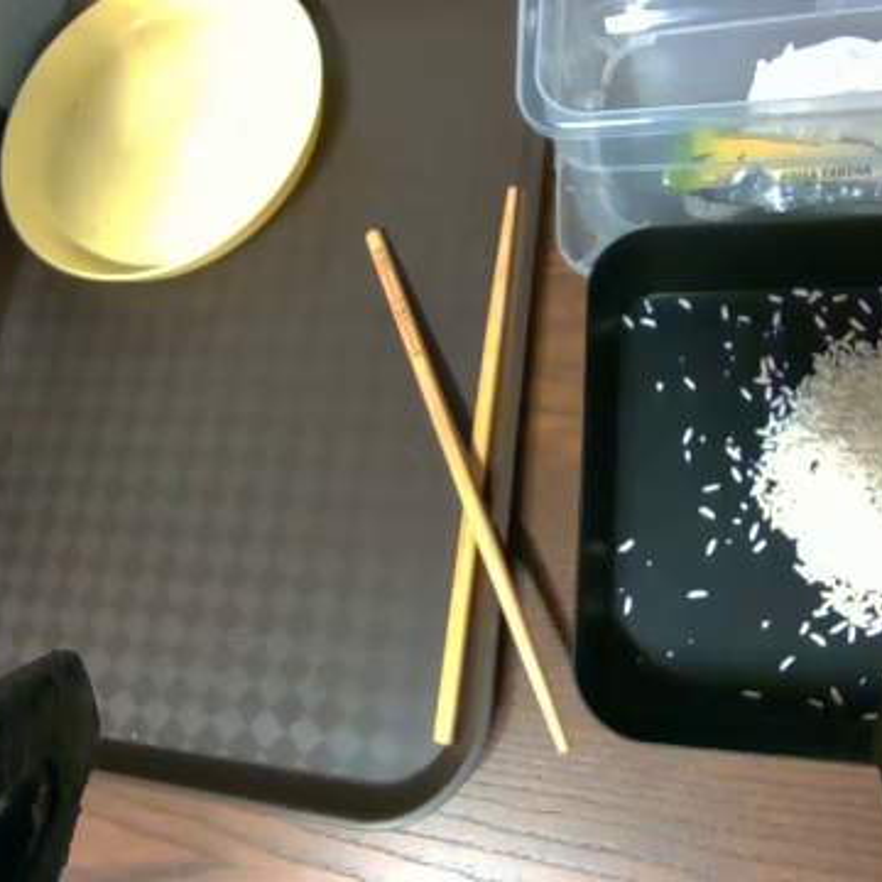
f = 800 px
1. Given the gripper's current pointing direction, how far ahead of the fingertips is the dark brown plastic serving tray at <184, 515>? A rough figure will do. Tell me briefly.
I'd say 10 inches.
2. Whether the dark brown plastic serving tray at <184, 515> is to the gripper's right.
No
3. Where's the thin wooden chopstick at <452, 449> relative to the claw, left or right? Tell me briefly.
For the thin wooden chopstick at <452, 449>, it's left.
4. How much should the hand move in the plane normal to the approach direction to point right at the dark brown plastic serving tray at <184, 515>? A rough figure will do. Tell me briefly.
The gripper should go 5 inches left and 4 inches down.
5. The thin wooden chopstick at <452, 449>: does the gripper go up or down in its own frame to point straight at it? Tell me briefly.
Move the gripper down.
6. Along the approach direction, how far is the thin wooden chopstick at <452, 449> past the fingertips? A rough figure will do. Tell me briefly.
9 inches along the approach axis.
